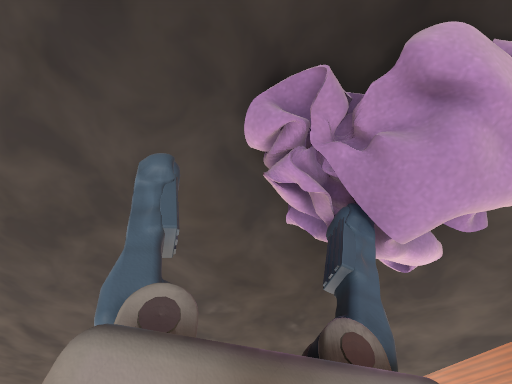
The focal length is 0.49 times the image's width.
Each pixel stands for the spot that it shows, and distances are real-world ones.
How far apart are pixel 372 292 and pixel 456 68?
8.0cm

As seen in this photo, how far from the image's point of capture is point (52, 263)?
0.658 feet

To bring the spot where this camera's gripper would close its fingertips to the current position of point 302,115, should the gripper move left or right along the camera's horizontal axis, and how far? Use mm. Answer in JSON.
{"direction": "right", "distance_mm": 20}

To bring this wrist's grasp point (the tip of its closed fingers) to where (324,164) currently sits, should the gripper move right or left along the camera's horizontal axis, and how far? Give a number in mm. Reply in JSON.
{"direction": "right", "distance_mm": 29}

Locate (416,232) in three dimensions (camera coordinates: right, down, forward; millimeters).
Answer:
(62, 16, 101)

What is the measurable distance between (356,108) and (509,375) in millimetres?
393

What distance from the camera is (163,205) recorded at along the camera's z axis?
89mm

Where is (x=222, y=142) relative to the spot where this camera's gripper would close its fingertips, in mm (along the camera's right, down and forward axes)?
(-19, -29, 15)

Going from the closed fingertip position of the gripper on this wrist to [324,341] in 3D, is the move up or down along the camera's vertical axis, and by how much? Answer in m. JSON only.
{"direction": "down", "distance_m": 0.036}

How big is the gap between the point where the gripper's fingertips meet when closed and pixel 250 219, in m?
0.048

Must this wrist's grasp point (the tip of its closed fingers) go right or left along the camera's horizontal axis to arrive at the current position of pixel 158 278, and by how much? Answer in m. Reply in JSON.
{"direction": "left", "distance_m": 0.028}

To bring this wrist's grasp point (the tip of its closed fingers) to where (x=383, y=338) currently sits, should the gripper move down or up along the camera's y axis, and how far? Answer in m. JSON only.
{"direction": "down", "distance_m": 0.039}

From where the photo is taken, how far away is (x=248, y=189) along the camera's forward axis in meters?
0.154

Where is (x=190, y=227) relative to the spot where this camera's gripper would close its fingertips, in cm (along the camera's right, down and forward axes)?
(-4.5, 2.1, 5.1)

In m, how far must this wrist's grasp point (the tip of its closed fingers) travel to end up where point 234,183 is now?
0.033

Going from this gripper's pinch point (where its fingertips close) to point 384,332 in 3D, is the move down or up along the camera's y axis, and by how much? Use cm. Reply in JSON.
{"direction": "down", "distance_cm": 3.8}

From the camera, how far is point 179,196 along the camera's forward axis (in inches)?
6.27

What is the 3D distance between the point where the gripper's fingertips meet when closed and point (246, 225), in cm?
5.2

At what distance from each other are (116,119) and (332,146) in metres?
0.107

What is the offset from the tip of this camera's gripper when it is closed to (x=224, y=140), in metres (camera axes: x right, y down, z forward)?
(-0.018, -0.030, 0.014)
